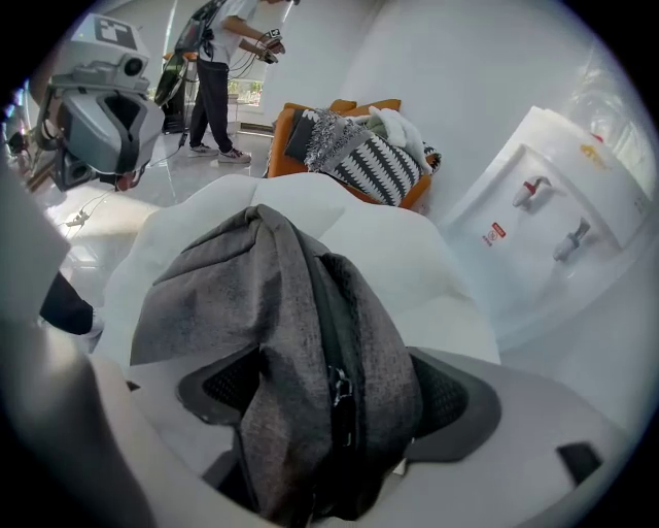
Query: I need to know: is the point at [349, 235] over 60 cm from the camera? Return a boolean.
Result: False
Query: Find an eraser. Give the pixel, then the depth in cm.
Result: No eraser visible.
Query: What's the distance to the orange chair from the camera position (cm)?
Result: 38.7
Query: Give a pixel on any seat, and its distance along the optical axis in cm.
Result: [411, 269], 19.2 cm
